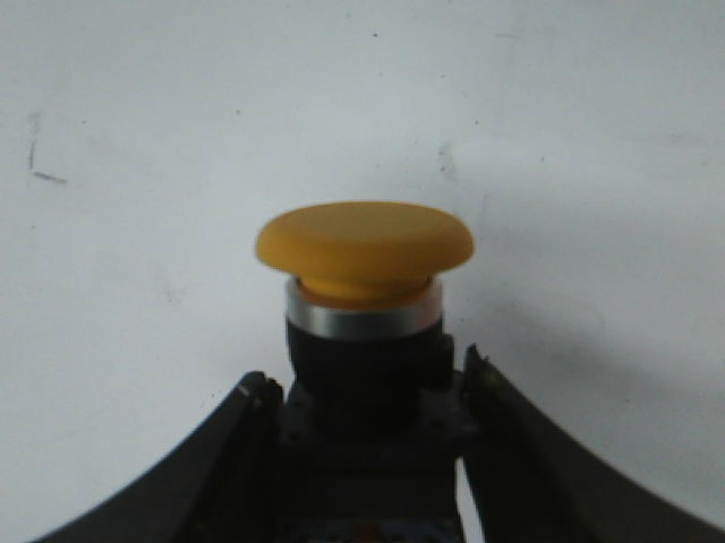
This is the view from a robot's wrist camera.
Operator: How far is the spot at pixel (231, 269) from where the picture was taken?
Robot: It's about 9.5 inches away.
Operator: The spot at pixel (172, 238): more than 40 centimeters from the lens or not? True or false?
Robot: False
